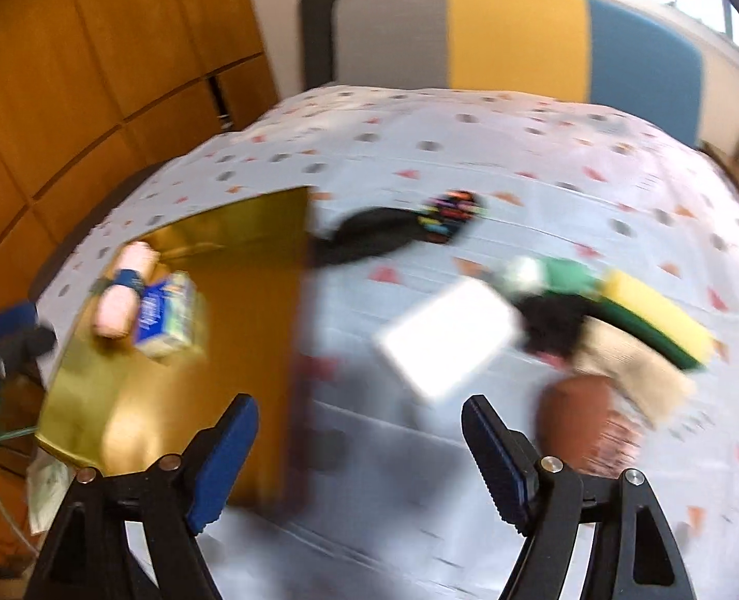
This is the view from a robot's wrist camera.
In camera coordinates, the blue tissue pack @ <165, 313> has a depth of 24.2 cm.
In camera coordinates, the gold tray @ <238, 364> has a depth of 23.5 cm.
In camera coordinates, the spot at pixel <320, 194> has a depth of 37.1 cm.
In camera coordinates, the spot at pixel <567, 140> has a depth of 43.3 cm.
